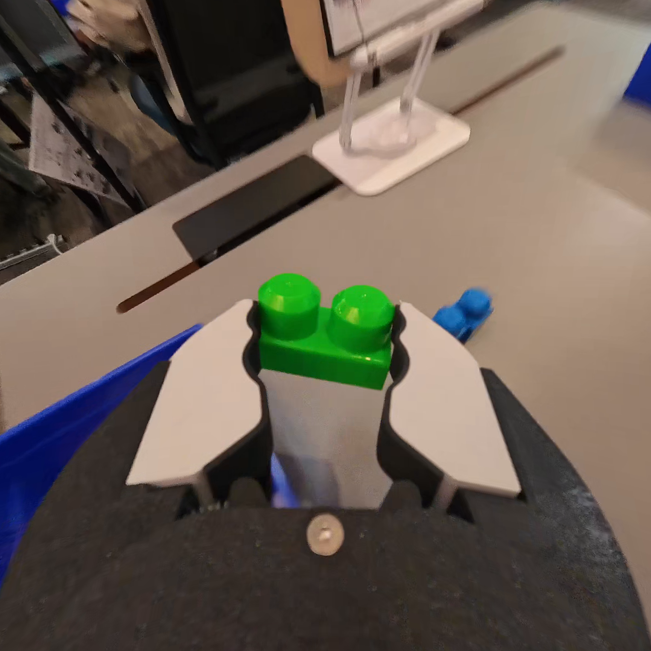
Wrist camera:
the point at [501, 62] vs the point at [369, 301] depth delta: 457 millimetres.
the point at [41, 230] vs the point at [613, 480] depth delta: 1458 millimetres.
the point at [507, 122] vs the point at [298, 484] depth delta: 213 millimetres.
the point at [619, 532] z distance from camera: 237 millimetres.
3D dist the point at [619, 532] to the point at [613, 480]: 38 millimetres.
